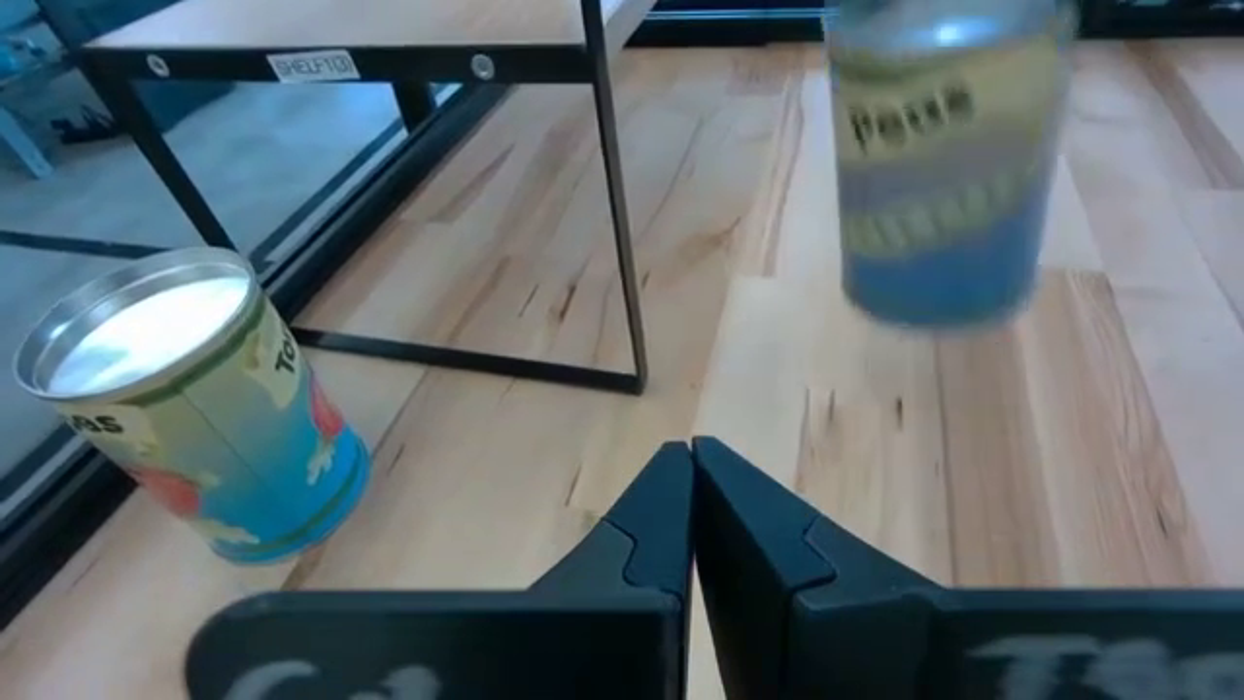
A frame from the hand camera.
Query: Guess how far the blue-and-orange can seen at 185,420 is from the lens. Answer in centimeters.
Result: 18.2
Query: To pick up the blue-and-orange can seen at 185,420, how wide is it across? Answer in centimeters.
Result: 6.7
